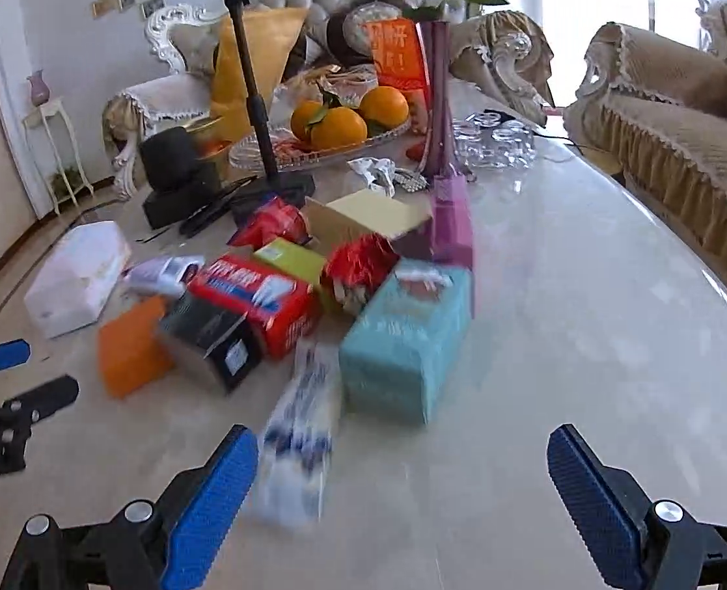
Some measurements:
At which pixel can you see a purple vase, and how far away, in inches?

<441, 88>, 15.2 inches

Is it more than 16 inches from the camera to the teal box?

no

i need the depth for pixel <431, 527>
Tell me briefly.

Around 6.2 inches.

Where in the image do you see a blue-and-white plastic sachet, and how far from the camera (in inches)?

<298, 446>, 7.3 inches

